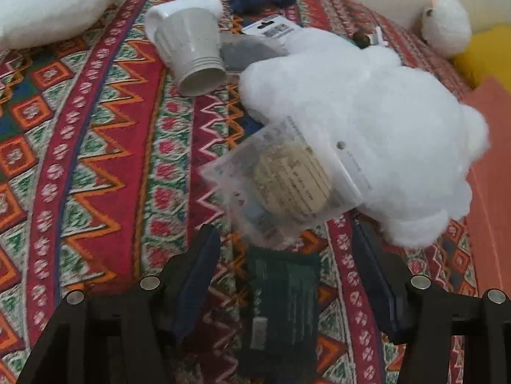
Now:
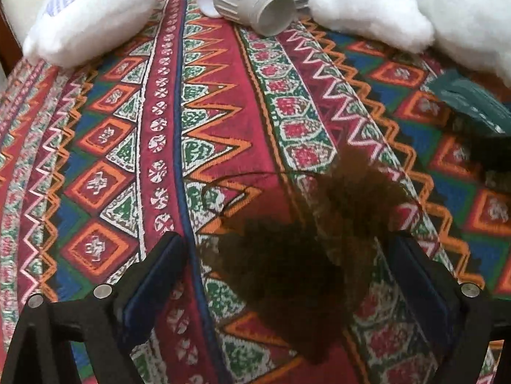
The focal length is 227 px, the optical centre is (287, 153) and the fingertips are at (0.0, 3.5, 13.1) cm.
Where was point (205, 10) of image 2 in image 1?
[149, 33]
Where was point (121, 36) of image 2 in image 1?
[60, 37]
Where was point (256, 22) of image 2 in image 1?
[179, 82]
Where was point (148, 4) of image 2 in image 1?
[93, 14]
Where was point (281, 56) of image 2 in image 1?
[185, 131]
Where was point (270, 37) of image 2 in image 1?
[189, 98]
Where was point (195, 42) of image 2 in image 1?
[121, 73]
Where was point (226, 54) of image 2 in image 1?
[139, 106]
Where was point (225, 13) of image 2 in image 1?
[163, 53]
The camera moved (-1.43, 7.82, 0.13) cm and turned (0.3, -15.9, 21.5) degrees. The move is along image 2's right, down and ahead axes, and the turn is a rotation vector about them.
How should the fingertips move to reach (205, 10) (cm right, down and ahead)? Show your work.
In image 1: (149, 33)
Lens distortion: too large to triangulate
Depth ≈ 20.5 cm
Right of the camera ≈ -9.0 cm
Down from the camera ≈ -15.9 cm
Offset = (right, down, depth) - fingertips = (-9.0, -15.9, 20.5) - (0.0, 3.5, 13.1) = (-9.0, -19.4, 7.4) cm
Between the fingers? no
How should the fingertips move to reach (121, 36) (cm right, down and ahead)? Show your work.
In image 1: (60, 37)
Lens distortion: too large to triangulate
Depth ≈ 15.8 cm
Right of the camera ≈ -16.5 cm
Down from the camera ≈ -11.6 cm
Offset = (right, down, depth) - fingertips = (-16.5, -11.6, 15.8) - (0.0, 3.5, 13.1) = (-16.5, -15.1, 2.7) cm
Between the fingers? no
